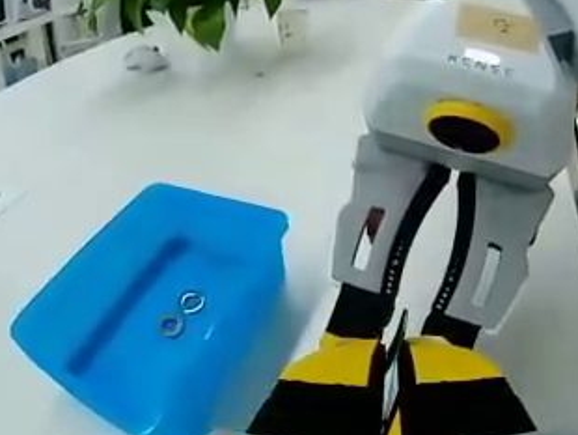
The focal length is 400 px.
1. Camera distance of point (480,262)? Answer in m.
0.140 meters
2. Order point (547,53) and point (260,165) by distance to the camera: which is closest?
Point (547,53)
3. Kindly provide the distance between point (146,122) and point (547,53). Answer in m.
0.526 meters
4. What's the camera's distance to point (258,210)? Answer in m.
0.265 meters
5. How far back from the lens is point (416,66)? Answer in m.
0.101 meters
